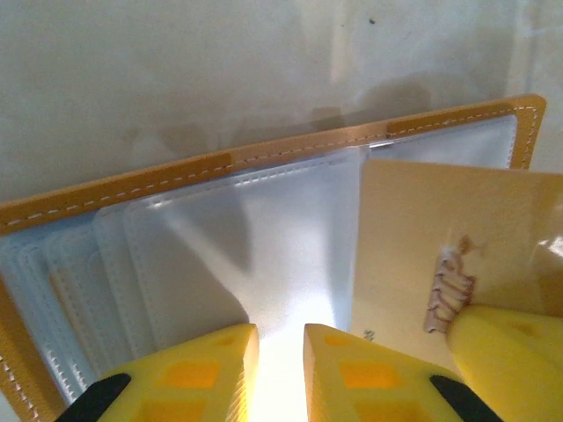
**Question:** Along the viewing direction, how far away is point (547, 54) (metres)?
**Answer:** approx. 0.112 metres

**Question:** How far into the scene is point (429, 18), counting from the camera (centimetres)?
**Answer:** approx. 9.0 centimetres

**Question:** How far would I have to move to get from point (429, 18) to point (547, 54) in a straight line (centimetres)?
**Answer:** approx. 5.4 centimetres

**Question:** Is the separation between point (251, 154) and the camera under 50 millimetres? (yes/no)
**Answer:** no

